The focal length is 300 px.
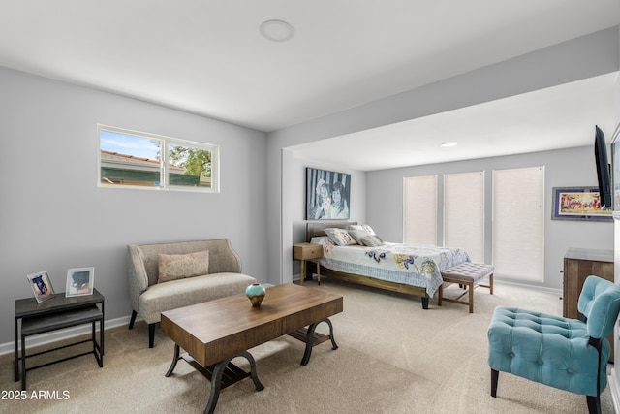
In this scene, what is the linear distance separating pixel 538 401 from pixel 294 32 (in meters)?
3.01

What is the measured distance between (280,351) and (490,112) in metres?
3.05

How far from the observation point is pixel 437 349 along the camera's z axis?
2.73 m

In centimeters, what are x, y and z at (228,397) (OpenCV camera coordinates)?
(-55, 129, 202)

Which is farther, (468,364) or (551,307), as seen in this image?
(551,307)

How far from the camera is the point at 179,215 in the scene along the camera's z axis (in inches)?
149

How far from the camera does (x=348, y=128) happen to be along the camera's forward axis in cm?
366

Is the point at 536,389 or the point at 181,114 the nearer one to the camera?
the point at 536,389

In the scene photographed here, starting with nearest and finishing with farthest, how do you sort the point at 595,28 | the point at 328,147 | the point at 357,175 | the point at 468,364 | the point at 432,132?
the point at 595,28, the point at 468,364, the point at 432,132, the point at 328,147, the point at 357,175

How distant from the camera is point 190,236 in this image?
386 cm

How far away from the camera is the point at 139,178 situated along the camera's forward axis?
3504mm

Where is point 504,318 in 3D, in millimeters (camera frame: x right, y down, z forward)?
(1401, 804, 2156)

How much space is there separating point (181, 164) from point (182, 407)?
2845mm

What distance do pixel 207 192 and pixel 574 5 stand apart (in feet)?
12.7

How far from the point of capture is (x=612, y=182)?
213 cm

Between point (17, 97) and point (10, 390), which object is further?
point (17, 97)

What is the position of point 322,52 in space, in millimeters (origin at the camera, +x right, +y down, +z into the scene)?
(97, -1231, 2389)

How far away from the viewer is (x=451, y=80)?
2.77 m

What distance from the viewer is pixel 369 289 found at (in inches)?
190

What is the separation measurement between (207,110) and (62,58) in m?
1.46

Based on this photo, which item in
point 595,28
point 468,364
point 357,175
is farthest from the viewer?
point 357,175

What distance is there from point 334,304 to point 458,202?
425 centimetres

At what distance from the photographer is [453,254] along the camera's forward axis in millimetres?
4496
